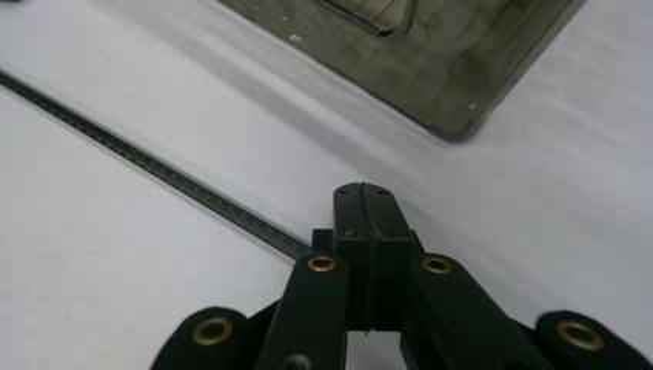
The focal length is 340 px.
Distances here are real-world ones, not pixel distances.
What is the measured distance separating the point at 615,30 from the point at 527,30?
0.108 m

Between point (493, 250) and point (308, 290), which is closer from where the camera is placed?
point (308, 290)

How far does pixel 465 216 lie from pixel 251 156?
0.250ft

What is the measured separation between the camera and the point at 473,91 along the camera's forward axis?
0.316ft

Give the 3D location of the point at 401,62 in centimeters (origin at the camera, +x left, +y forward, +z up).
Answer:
(-2.3, 10.4, 3.8)

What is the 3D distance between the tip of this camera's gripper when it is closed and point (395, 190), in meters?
0.015

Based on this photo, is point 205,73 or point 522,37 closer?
point 522,37

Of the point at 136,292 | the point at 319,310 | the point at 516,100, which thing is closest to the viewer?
the point at 319,310

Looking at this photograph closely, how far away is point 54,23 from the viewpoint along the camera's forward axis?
0.484 ft

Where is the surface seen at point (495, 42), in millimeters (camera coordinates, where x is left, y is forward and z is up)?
(-41, 80, 34)

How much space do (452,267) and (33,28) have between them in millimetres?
193

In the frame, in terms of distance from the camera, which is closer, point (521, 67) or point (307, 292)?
point (307, 292)

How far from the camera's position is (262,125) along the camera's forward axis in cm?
12.5

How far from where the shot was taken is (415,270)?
0.068 meters

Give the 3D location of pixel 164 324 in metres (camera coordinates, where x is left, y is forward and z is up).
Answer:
(0.049, 0.100, -0.042)

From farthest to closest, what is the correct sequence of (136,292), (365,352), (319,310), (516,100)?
(516,100), (136,292), (365,352), (319,310)

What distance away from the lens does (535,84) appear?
0.132 m

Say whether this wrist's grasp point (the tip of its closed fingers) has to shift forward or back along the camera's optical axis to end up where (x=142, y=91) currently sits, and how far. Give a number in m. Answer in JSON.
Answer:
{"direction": "forward", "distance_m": 0.020}

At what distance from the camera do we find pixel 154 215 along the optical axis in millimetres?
113

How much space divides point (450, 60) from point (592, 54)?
3.54 inches

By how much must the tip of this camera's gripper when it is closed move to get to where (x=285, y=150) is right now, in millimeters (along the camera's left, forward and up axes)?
(23, 9, 19)

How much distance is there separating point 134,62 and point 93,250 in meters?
0.078

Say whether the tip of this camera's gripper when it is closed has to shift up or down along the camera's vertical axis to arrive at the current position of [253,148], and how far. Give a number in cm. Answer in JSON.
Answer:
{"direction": "up", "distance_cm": 2.0}

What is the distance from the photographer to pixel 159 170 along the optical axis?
12.0 cm

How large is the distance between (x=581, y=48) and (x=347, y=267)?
0.144m

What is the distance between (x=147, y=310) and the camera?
10.1cm

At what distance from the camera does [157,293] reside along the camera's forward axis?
0.338 feet
